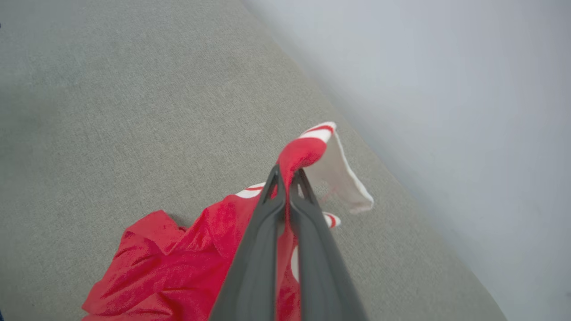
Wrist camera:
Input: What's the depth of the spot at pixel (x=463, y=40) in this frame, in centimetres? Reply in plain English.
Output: From where the picture was taken, the spot at pixel (x=463, y=40) is about 33.3 centimeters away.
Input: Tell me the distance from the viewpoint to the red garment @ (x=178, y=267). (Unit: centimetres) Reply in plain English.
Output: From the viewpoint of this photo, the red garment @ (x=178, y=267) is 23.1 centimeters away.
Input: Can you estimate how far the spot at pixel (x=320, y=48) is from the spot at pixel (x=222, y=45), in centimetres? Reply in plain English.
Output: As the crow flies, the spot at pixel (x=222, y=45) to the spot at pixel (x=320, y=48) is 26.5 centimeters.
